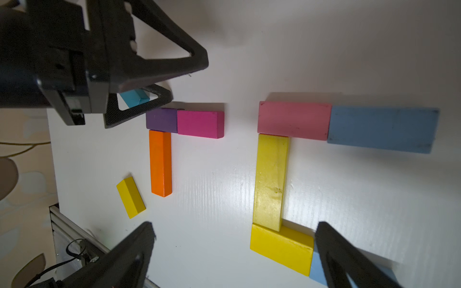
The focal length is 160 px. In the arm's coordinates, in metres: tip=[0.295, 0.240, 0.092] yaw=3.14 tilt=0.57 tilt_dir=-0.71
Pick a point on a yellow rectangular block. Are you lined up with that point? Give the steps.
Yellow rectangular block: pixel (272, 145)
Where the gripper would land: (263, 190)
Gap right in the image ≈ 0.008 m
Gap up in the image ≈ 0.042 m
Image right, in the arm's axes = (cos(yaw), sin(yaw)) = (cos(3.14), sin(3.14)) = (-1.000, 0.002)
Image up, in the arm's axes = (-sin(yaw), cos(yaw)) = (-0.002, -1.000)
Move = gap right × image right + gap up × image up = 0.008 × (-1.000, 0.002) + 0.042 × (-0.002, -1.000) = (-0.008, -0.042) m
Target = tip + move = (0.295, 0.240) + (-0.008, -0.042) = (0.287, 0.198) m
Distance to move = √((-0.008)² + (-0.042)²) = 0.043 m
Lined up (within 0.02 m)? 0.043 ≥ 0.02, so no
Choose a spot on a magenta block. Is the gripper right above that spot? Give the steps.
Magenta block: pixel (197, 123)
Where the gripper would land: (263, 190)
Gap right in the image ≈ -0.075 m
Gap up in the image ≈ 0.061 m
Image right, in the arm's axes = (cos(yaw), sin(yaw)) = (cos(3.14), sin(3.14)) = (-1.000, 0.002)
Image up, in the arm's axes = (-sin(yaw), cos(yaw)) = (-0.002, -1.000)
Move = gap right × image right + gap up × image up = -0.075 × (-1.000, 0.002) + 0.061 × (-0.002, -1.000) = (0.075, -0.061) m
Target = tip + move = (0.295, 0.240) + (0.075, -0.061) = (0.370, 0.179) m
Distance to move = √(0.075² + (-0.061)²) = 0.097 m
Lined up (within 0.02 m)? 0.097 ≥ 0.02, so no
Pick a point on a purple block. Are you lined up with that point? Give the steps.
Purple block: pixel (160, 117)
Where the gripper would land: (263, 190)
Gap right in the image ≈ -0.135 m
Gap up in the image ≈ 0.069 m
Image right, in the arm's axes = (cos(yaw), sin(yaw)) = (cos(3.14), sin(3.14)) = (-1.000, 0.002)
Image up, in the arm's axes = (-sin(yaw), cos(yaw)) = (-0.002, -1.000)
Move = gap right × image right + gap up × image up = -0.135 × (-1.000, 0.002) + 0.069 × (-0.002, -1.000) = (0.135, -0.069) m
Target = tip + move = (0.295, 0.240) + (0.135, -0.069) = (0.430, 0.171) m
Distance to move = √(0.135² + (-0.069)²) = 0.152 m
Lined up (within 0.02 m)? 0.152 ≥ 0.02, so no
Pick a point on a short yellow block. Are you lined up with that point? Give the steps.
Short yellow block: pixel (128, 192)
Where the gripper would land: (263, 190)
Gap right in the image ≈ -0.222 m
Gap up in the image ≈ -0.043 m
Image right, in the arm's axes = (cos(yaw), sin(yaw)) = (cos(3.14), sin(3.14)) = (-1.000, 0.002)
Image up, in the arm's axes = (-sin(yaw), cos(yaw)) = (-0.002, -1.000)
Move = gap right × image right + gap up × image up = -0.222 × (-1.000, 0.002) + (-0.043) × (-0.002, -1.000) = (0.222, 0.043) m
Target = tip + move = (0.295, 0.240) + (0.222, 0.043) = (0.517, 0.283) m
Distance to move = √(0.222² + 0.043²) = 0.226 m
Lined up (within 0.02 m)? 0.226 ≥ 0.02, so no
